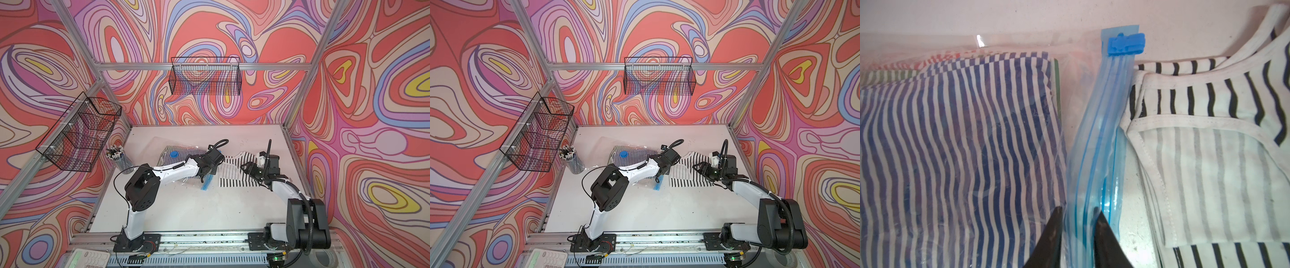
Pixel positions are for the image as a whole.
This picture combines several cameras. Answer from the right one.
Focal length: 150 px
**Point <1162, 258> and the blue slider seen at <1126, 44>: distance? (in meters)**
~0.187 m.

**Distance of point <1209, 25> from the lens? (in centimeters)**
~15.5 cm.

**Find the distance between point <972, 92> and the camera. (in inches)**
~5.4 in.

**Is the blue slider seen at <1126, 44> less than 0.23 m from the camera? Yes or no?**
Yes.

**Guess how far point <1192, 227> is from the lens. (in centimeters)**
~13.2 cm.

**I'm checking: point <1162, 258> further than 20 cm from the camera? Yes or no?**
No.

